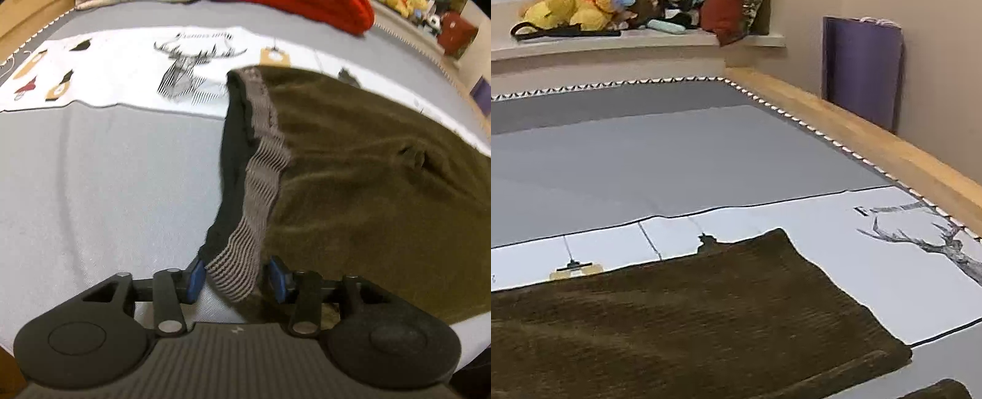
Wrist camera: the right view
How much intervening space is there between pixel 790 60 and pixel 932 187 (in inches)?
33.65

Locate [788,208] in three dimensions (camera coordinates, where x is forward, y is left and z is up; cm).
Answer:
(72.1, -7.2, -1.1)

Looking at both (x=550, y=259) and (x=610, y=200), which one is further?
(x=610, y=200)

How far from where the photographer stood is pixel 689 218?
674mm

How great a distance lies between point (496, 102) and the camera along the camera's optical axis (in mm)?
1214

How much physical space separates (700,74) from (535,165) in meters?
0.732

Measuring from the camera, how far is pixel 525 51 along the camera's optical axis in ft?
4.087

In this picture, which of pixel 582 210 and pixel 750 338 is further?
pixel 582 210

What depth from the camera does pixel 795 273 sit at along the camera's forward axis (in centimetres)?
55.8

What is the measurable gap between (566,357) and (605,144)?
1.906ft

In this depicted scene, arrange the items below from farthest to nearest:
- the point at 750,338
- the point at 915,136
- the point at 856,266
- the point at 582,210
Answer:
1. the point at 915,136
2. the point at 582,210
3. the point at 856,266
4. the point at 750,338

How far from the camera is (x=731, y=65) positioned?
4.832ft

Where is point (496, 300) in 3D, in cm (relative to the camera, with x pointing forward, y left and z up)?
(46.9, 23.4, -9.4)

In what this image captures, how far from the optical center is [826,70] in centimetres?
131.7

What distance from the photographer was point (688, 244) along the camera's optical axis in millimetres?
612

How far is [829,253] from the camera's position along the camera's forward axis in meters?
0.615

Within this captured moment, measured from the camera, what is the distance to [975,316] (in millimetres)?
519

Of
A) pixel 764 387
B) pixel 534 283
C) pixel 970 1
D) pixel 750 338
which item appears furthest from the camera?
pixel 970 1

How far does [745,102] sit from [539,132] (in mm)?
489

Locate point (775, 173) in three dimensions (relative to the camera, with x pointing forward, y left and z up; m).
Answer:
(0.832, -0.061, 0.042)

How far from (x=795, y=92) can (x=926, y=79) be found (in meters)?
0.362

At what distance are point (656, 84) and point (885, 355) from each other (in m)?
1.095

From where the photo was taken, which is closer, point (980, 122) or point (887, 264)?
point (887, 264)
